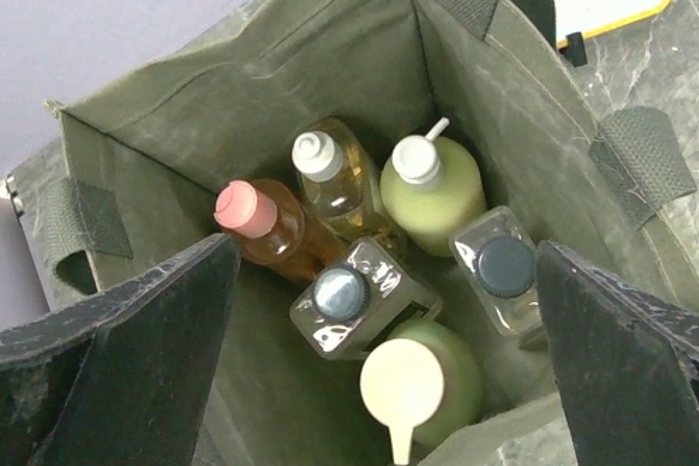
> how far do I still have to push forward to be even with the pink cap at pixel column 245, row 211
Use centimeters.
12.5
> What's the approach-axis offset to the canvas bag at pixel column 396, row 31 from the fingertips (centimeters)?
21.8
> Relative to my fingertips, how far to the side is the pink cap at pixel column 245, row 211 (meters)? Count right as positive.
-0.093
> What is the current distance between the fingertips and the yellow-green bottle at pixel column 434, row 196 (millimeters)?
246
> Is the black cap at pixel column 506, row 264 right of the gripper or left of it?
right
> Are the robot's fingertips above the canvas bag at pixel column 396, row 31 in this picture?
No.
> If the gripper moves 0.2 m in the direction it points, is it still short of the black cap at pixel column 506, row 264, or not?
No.
